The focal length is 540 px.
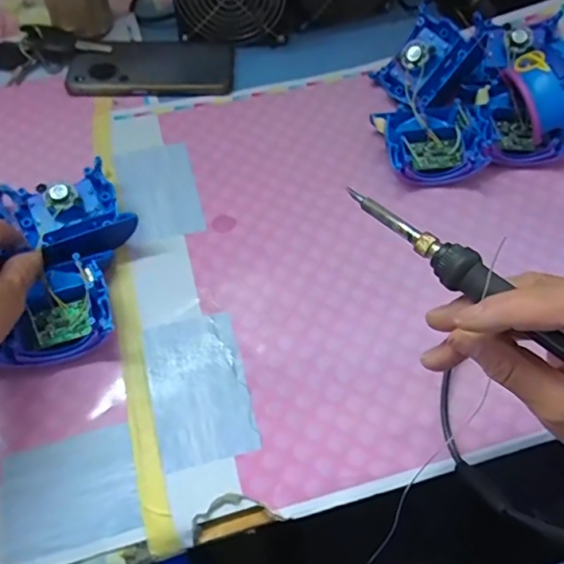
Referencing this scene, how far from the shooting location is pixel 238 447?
0.366 meters

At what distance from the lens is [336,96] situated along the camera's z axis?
1.817 feet

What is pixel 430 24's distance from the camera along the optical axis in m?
0.522

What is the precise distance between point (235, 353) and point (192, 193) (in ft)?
0.528

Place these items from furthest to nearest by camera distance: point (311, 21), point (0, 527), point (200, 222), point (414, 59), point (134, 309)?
point (311, 21), point (414, 59), point (200, 222), point (134, 309), point (0, 527)

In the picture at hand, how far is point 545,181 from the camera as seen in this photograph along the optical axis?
0.487m

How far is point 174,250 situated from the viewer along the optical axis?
0.449 metres

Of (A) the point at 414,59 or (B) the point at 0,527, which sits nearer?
(B) the point at 0,527

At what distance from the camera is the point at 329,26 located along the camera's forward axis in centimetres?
60.2

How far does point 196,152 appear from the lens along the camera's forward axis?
50.3 cm

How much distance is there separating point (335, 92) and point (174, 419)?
368 mm

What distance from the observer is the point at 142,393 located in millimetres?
382

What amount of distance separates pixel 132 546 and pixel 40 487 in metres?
0.073

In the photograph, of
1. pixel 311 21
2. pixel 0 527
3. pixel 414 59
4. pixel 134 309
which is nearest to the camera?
pixel 0 527

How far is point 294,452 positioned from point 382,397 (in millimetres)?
75

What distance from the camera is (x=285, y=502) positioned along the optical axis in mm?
349

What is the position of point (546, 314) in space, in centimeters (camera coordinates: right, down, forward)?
(11.6, 1.4, 23.6)

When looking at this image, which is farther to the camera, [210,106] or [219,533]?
[210,106]

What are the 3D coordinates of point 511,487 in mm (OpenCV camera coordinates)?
(151, 135, 356)

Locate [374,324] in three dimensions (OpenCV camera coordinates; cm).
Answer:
(7.2, 3.3, 41.8)

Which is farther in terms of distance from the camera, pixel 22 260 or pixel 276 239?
pixel 276 239

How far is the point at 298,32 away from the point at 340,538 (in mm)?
513

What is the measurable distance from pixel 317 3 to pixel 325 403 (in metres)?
0.432
